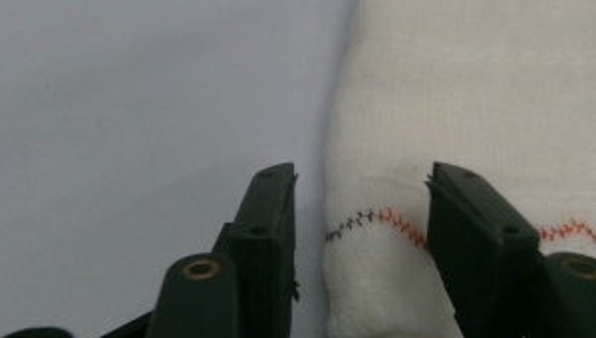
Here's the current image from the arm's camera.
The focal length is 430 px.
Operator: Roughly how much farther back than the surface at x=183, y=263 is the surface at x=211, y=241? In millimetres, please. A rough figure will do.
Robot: 46
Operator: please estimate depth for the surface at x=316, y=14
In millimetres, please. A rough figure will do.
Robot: 155
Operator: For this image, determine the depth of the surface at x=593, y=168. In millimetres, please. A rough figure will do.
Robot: 133
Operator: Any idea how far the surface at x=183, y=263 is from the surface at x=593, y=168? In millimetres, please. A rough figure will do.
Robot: 131
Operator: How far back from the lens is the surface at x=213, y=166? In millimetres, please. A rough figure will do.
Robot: 125
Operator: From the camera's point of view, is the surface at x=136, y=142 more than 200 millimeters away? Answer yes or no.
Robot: No
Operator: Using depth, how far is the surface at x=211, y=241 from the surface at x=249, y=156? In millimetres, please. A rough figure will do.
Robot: 27
